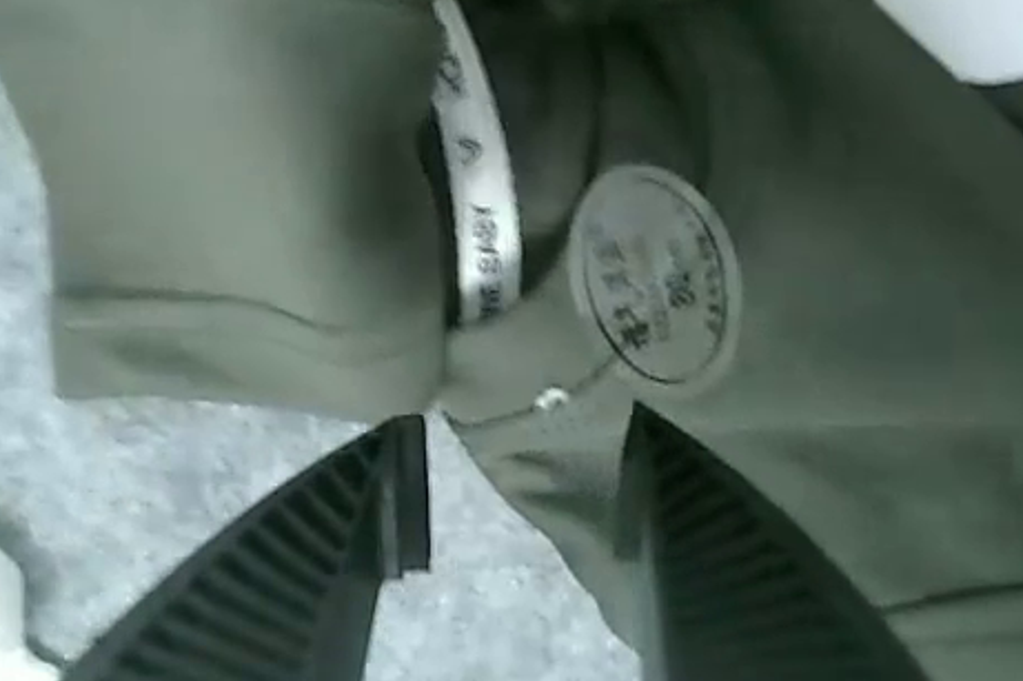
Query: Is the round tag at pixel (651, 280)'s width under 2 centimetres? True or false?
Result: False
Query: How far off is the round tag at pixel (651, 280) from whoever took this picture, in cm?
Result: 17.0
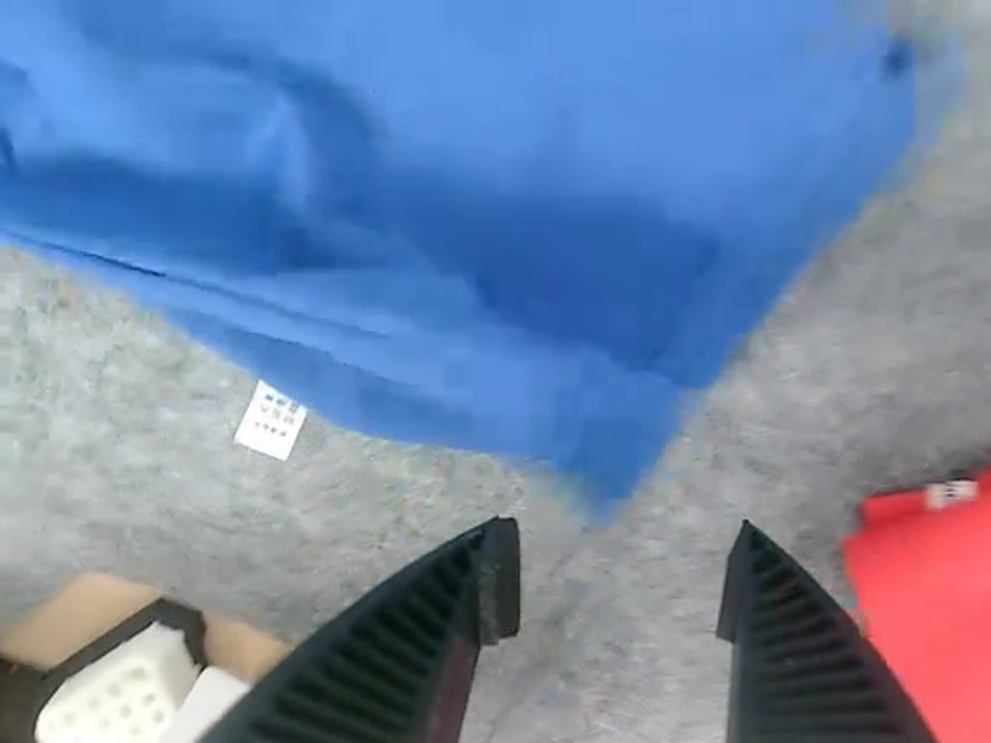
Query: How far off is the white label at pixel (267, 418) from whoever took this picture, in cm?
Result: 21.5
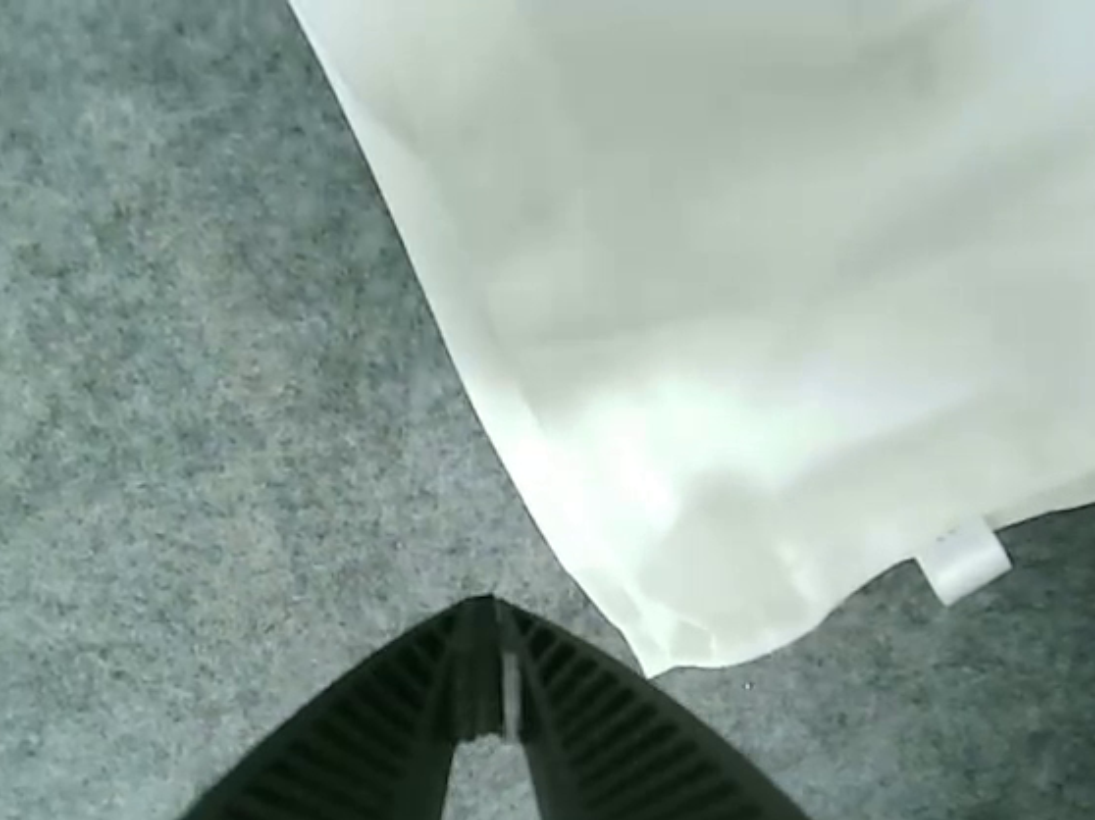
Query: How far off is the small white label at pixel (964, 565) from whoever took this picture, in cm?
Result: 17.6
